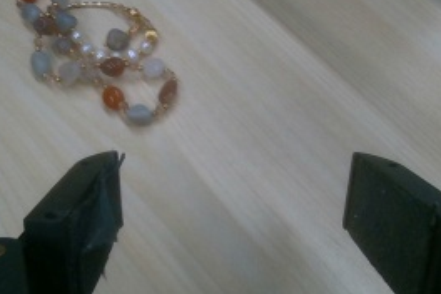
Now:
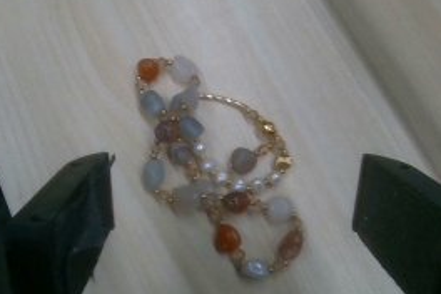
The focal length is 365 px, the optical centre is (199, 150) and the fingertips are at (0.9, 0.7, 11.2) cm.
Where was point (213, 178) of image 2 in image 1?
[93, 57]
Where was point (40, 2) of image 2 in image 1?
out of view
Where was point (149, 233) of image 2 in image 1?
[45, 111]
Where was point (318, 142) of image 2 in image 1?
[179, 18]
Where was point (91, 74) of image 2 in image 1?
out of view
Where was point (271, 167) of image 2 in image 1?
[142, 42]
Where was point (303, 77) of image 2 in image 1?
out of view
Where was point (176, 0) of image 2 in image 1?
out of view
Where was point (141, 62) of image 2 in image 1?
out of view
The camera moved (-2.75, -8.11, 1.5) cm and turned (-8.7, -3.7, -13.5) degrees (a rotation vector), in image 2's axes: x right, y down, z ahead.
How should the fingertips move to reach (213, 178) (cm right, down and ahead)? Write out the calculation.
Same point in image 1: (93, 57)
Lens distortion: small
With the camera's turn undone = (93, 57) rotated by (8.7, 3.7, 13.5) degrees = (145, -23)
Shift in y = -23 - 178 = -201 px
Pixels from centre = -23 - 150 = -173 px
Depth = (focal length * move down - pixels from centre * move ahead) / shift = (365 * (-8.11) - (-173) * 1.5) / (-201) = (-2960.15 - (-259.5)) / (-201) = -2700.65 / (-201) = 13.4 cm
Right of the camera = (x - centre x) * depth / focal length = (213 - 199) * 13.4 / 365 = 0.5 cm
Down from the camera = (y - centre y) * depth / focal length = (178 - 150) * 13.4 / 365 = 1.0 cm
Offset = (right, down, depth) - fingertips = (0.5, 1.0, 13.4) - (0.9, 0.7, 11.2) = (-0.4, 0.3, 2.2) cm
Between the fingers? no
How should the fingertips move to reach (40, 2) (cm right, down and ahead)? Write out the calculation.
Same point in image 1: out of view, so can't triangulate
Depth: about 15.0 cm
Right of the camera = (x - centre x) * depth / focal length = (40 - 199) * 15.0 / 365 = -6.5 cm
Down from the camera = (y - centre y) * depth / focal length = (2 - 150) * 15.0 / 365 = -6.1 cm
Offset = (right, down, depth) - fingertips = (-6.5, -6.1, 15.0) - (0.9, 0.7, 11.2) = (-7.4, -6.8, 3.8) cm
Between the fingers? no
